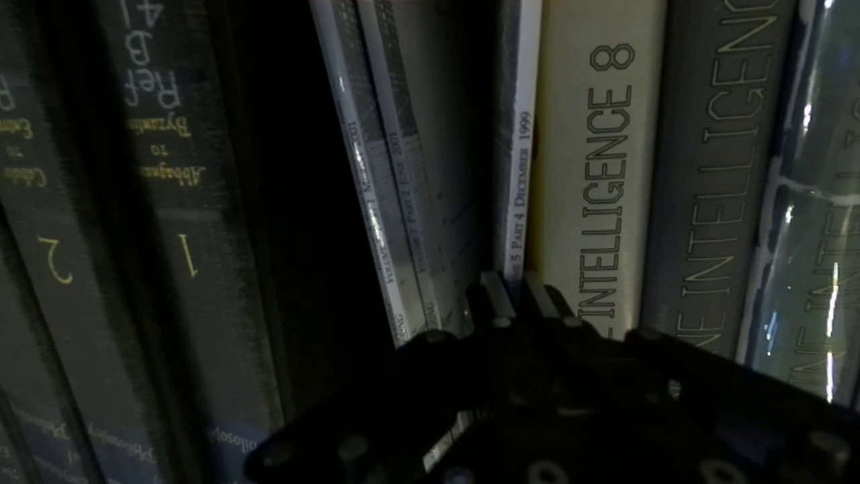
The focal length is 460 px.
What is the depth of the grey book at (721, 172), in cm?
15.9
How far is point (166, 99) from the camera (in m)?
0.133
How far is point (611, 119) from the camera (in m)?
0.163
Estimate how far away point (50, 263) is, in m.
0.156
